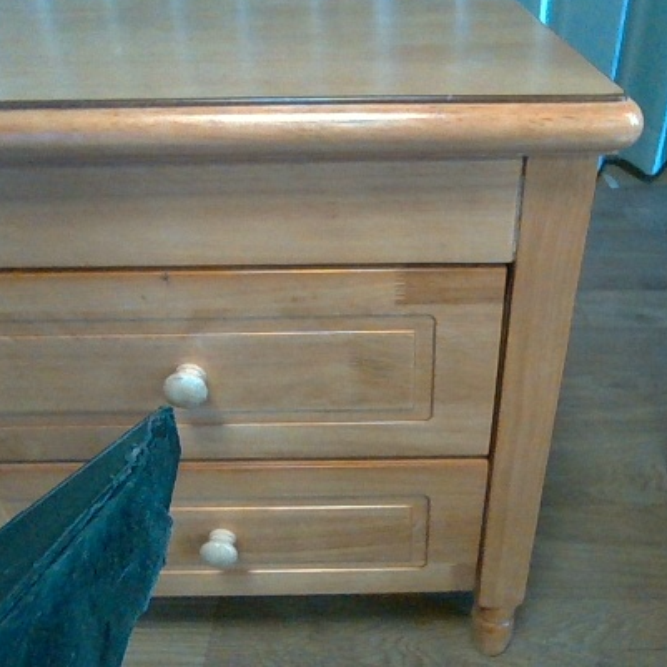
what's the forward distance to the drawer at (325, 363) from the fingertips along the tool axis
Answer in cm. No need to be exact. 24 centimeters
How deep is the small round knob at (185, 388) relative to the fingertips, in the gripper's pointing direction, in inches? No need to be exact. 9 inches
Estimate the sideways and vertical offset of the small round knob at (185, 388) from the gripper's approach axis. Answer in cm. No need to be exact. left 12 centimeters; down 18 centimeters
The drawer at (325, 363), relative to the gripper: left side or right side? left
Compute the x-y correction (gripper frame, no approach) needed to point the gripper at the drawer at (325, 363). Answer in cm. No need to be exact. left 4 centimeters; down 17 centimeters
